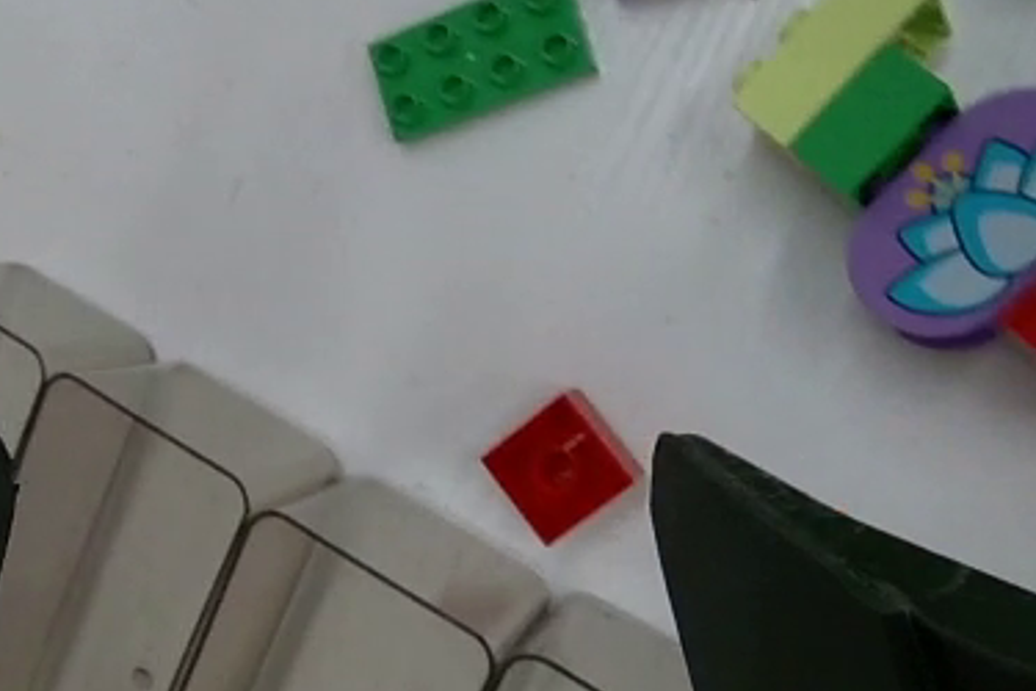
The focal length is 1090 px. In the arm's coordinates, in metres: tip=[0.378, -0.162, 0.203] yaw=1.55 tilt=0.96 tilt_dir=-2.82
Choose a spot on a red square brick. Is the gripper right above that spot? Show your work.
Red square brick: at (559, 465)
Going straight down, the gripper lands at: (617, 389)
Offset right in the image ≈ -0.013 m
Offset up in the image ≈ -0.021 m
Image right, in the arm's axes = (cos(yaw), sin(yaw)) = (cos(1.55), sin(1.55)) = (0.021, 1.000)
Image up, in the arm's axes = (-sin(yaw), cos(yaw)) = (-1.000, 0.021)
Move = offset right × image right + offset up × image up = -0.013 × (0.021, 1.000) + (-0.021) × (-1.000, 0.021) = (0.021, -0.013) m
Goal = tip + move = (0.378, -0.162) + (0.021, -0.013) = (0.399, -0.175) m
Distance to move = √(0.021² + (-0.013)²) = 0.025 m
Lined up (within 0.02 m)? 0.025 ≥ 0.02, so no
